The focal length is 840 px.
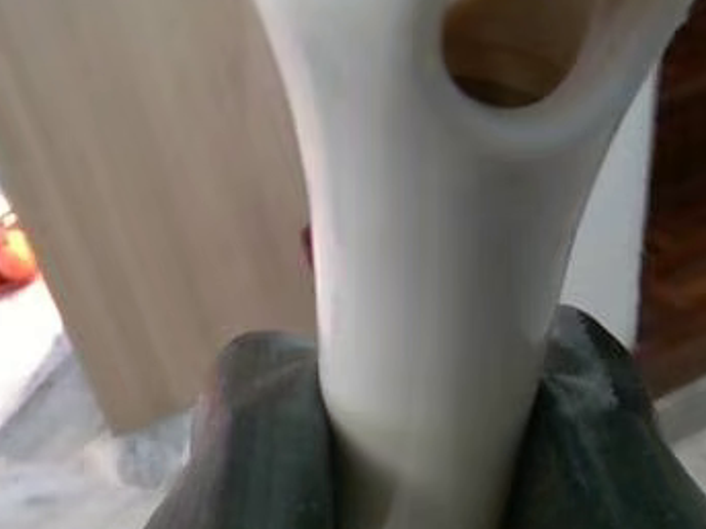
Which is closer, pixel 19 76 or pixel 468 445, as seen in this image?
pixel 468 445

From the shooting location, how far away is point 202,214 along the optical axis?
3.824 feet

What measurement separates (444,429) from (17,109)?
1.032 meters

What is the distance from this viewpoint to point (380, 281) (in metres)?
0.067

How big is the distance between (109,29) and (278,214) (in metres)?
0.343

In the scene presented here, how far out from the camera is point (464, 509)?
0.264 feet

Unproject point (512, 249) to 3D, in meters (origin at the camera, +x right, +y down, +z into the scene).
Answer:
(0.012, -0.001, 0.066)

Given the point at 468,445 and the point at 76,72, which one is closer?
the point at 468,445

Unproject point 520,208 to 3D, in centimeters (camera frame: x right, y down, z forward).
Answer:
(1.3, -0.4, 6.5)

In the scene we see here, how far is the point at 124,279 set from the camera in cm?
116.3

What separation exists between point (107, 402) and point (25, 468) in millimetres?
166

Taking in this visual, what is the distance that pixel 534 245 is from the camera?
0.221ft

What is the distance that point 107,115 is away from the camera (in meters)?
1.048

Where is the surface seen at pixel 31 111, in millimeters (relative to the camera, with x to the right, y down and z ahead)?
(-380, -180, 1012)

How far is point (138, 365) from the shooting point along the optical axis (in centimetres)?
123.7

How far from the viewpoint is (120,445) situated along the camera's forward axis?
4.147 feet

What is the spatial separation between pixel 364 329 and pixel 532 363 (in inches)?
0.63

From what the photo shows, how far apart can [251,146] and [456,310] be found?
110.3 centimetres

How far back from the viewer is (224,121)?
3.662 feet

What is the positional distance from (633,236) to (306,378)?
2.746 ft
